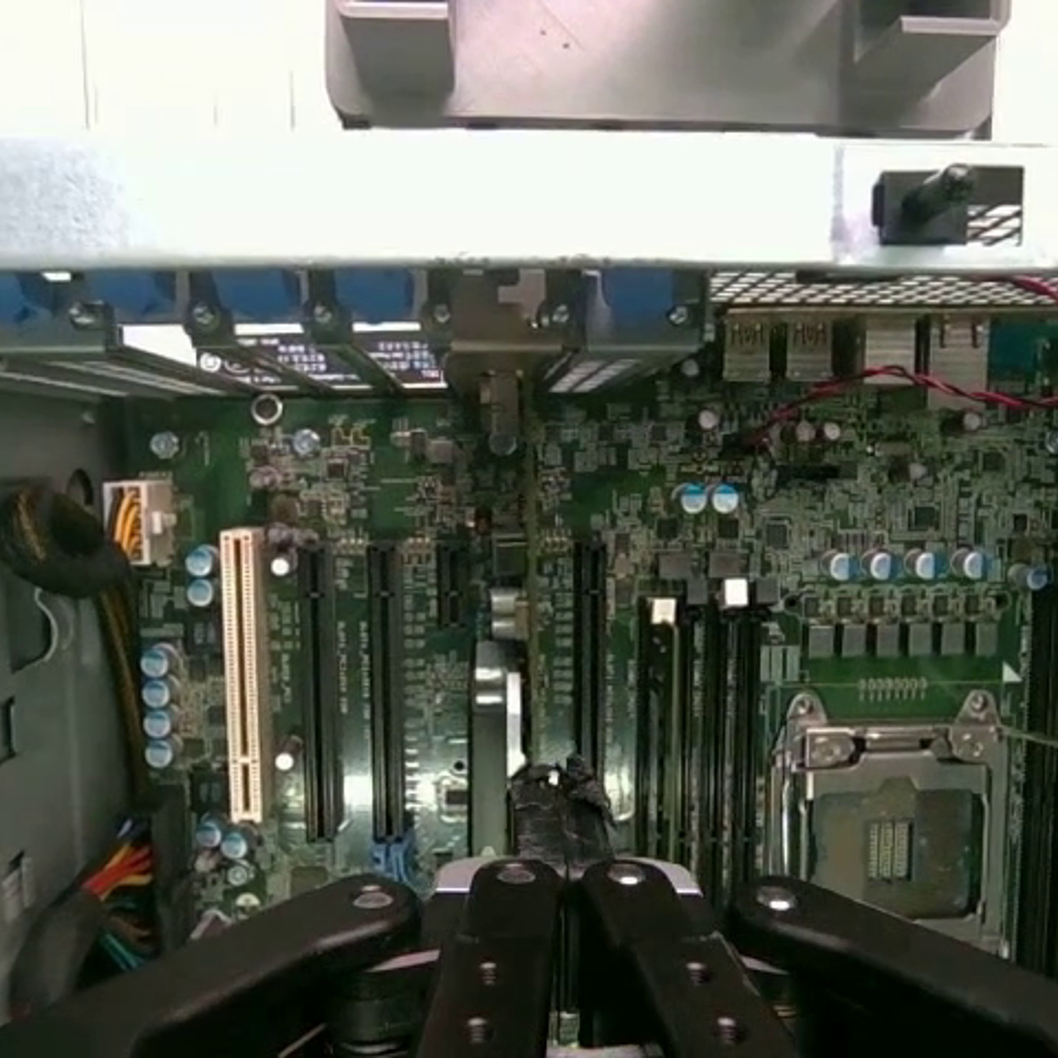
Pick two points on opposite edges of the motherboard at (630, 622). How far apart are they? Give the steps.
Real size ~ 27.6 cm
Edge pixels: (140, 600), (1036, 641)
Size in the image = sqrt((1036 - 140)**2 + (641 - 600)**2) = 897 px
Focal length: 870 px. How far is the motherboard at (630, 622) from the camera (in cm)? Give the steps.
Distance = focal length * real size / size in the image = 870 * 27.6 / 897 = 26.8 cm
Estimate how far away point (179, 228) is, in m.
0.107
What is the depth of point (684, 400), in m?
0.259
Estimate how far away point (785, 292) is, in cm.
20.9
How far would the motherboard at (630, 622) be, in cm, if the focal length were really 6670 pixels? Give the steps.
Distance = focal length * real size / size in the image = 6670 * 27.6 / 897 = 205.2 cm
